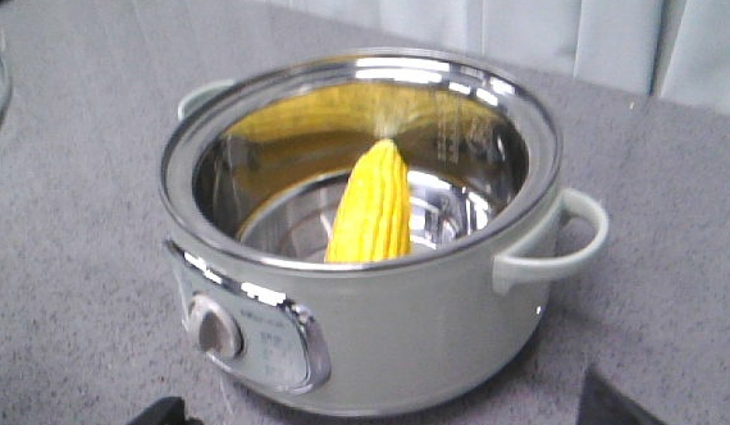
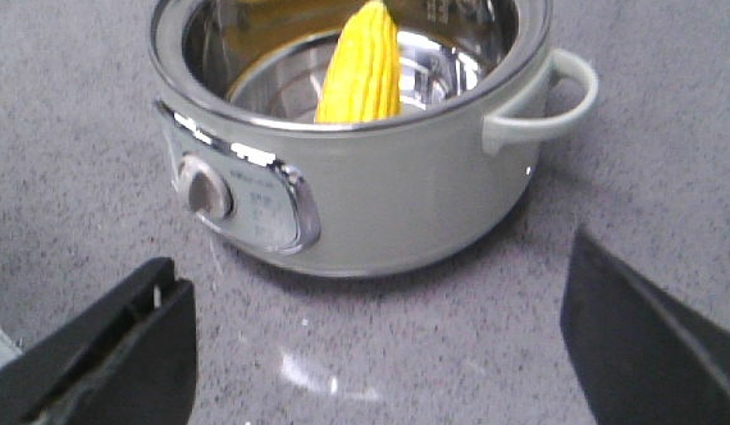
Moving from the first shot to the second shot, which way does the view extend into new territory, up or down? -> down
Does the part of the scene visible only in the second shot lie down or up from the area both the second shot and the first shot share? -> down
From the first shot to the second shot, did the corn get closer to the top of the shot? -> yes
